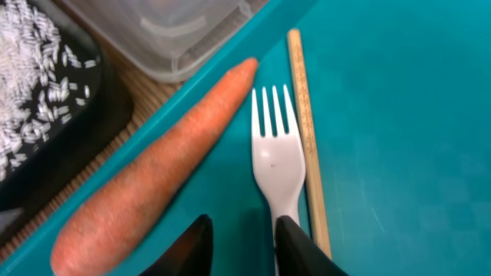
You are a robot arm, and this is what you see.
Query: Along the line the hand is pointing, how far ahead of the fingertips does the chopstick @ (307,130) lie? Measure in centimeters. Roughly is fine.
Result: approximately 4 centimeters
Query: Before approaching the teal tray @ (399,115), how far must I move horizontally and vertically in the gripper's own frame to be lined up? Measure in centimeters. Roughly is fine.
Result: right 8 centimeters, up 3 centimeters
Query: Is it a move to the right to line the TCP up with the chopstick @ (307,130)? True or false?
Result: true
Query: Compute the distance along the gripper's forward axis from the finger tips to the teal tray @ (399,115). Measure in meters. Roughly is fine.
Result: approximately 0.05 meters
